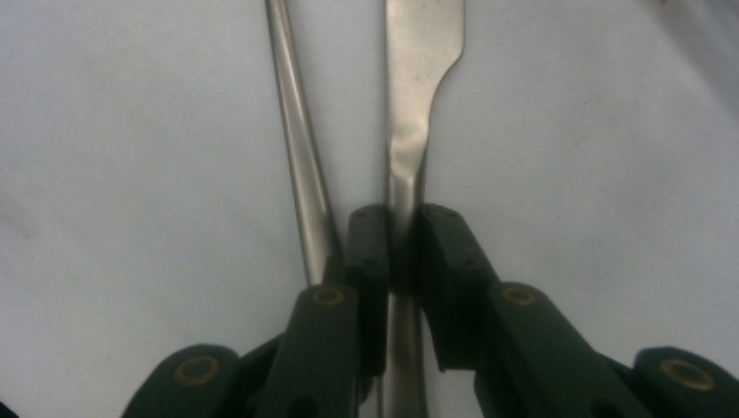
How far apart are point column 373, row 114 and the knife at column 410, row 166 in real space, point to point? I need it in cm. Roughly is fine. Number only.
2
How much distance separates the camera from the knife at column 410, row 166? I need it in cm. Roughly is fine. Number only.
9
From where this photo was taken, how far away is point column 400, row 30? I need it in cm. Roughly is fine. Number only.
9
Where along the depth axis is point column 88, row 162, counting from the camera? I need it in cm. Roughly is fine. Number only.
11
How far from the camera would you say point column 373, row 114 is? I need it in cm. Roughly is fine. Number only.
11
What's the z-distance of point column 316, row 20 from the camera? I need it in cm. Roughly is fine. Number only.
10
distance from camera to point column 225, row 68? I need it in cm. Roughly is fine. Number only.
11
